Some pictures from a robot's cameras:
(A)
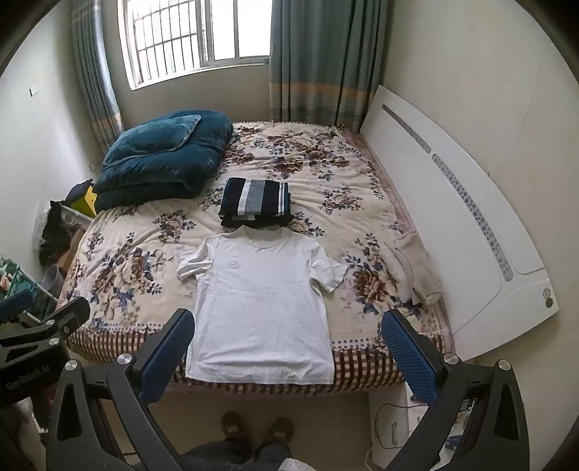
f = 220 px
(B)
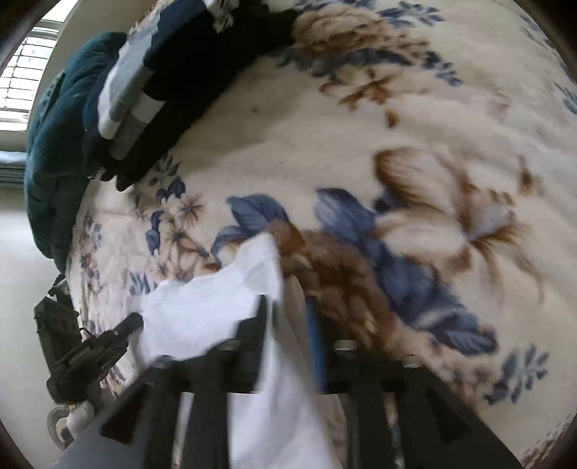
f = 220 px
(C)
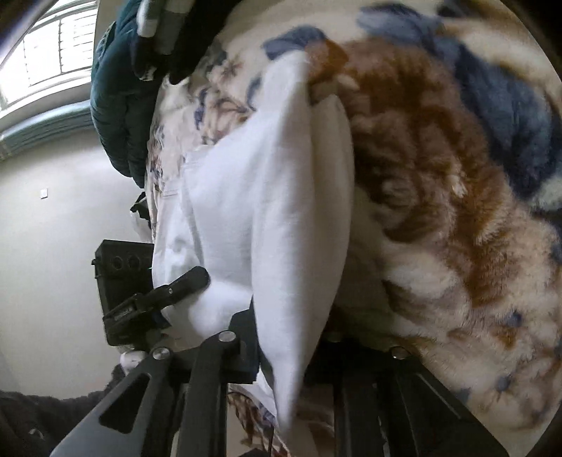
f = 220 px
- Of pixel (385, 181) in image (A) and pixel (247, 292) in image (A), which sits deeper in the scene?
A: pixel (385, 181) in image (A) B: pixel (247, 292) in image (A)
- A
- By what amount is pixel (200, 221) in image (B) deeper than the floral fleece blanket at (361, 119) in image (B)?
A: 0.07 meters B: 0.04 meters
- A
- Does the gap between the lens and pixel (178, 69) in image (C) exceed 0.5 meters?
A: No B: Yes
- A
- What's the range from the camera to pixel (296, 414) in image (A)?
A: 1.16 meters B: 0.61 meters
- A
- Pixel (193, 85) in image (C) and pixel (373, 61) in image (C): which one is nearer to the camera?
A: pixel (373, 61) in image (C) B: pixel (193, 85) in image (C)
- A
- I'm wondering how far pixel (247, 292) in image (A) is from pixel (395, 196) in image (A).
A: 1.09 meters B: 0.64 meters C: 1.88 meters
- A
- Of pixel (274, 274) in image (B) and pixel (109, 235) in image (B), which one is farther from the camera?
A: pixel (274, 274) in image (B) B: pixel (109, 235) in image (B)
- B
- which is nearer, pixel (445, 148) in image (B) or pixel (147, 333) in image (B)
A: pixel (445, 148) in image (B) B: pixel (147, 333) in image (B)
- A
